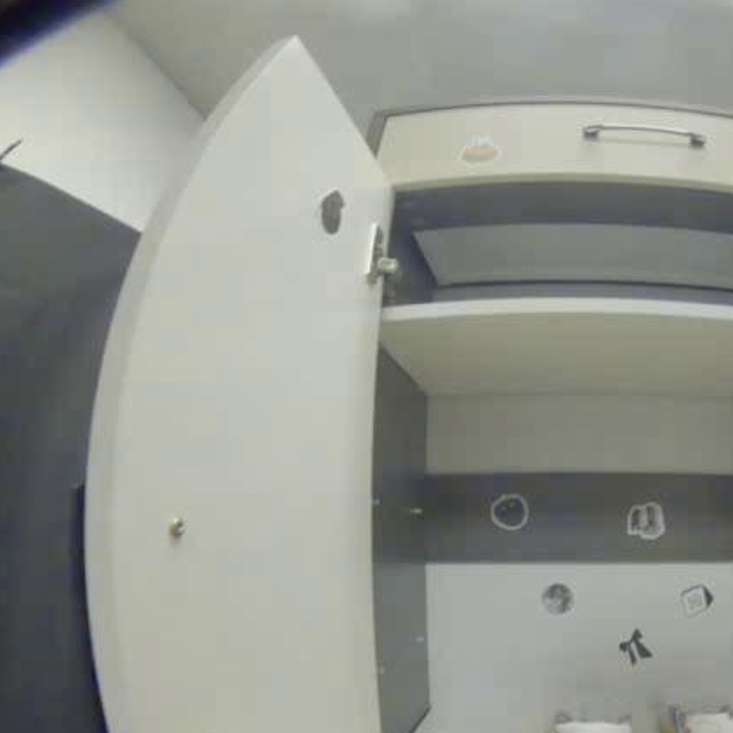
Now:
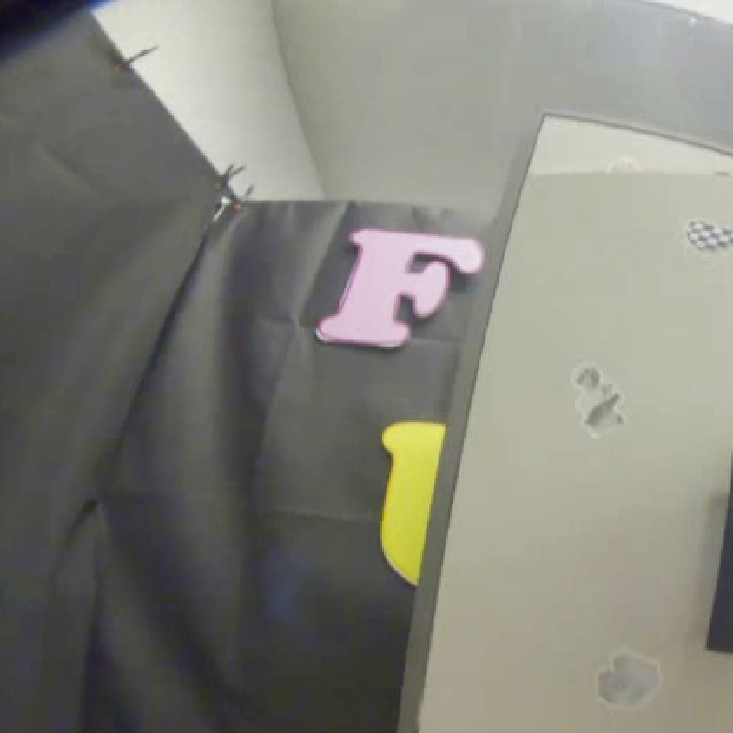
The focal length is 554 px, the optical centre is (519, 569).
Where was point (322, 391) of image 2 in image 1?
hidden
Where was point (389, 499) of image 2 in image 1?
hidden
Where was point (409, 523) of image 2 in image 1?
hidden
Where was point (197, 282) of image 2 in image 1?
hidden
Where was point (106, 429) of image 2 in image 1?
hidden
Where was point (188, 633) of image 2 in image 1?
hidden
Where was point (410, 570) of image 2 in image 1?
hidden
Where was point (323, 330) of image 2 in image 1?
hidden
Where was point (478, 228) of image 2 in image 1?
hidden
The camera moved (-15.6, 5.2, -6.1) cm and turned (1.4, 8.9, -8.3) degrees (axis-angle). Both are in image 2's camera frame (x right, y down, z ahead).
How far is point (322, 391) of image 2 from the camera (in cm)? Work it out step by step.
In image 1: hidden, so can't triangulate
Estimated depth ≈ 93.7 cm
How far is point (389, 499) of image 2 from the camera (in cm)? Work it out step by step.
In image 1: hidden, so can't triangulate
Estimated depth ≈ 93.3 cm
